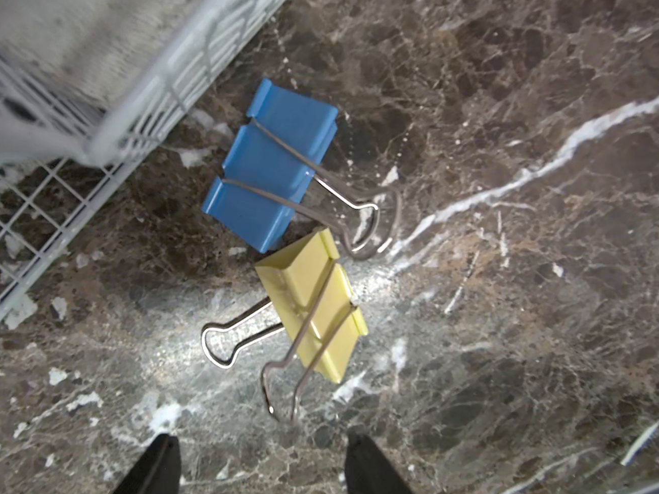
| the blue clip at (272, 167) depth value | 12.2 centimetres |
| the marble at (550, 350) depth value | 20.3 centimetres |
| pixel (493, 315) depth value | 18.5 centimetres |
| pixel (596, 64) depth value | 16.9 centimetres |
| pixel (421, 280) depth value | 16.7 centimetres |
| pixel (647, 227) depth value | 20.1 centimetres |
